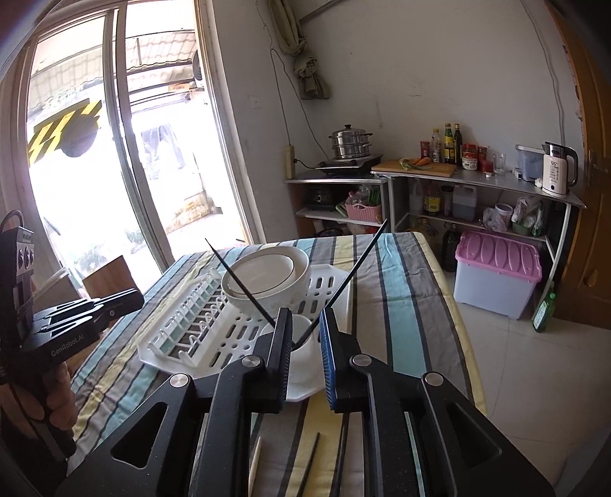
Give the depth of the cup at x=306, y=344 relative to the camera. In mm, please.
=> Around 249 millimetres.
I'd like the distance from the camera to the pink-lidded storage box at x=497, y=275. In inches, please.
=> Estimated at 34.8 inches.
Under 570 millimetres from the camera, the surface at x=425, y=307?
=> yes
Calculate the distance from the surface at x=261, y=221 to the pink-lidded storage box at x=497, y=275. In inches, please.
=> About 57.4 inches apart.
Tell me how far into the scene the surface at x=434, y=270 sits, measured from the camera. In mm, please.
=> 417 millimetres or so.
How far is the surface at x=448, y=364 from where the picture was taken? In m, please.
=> About 0.243 metres from the camera.
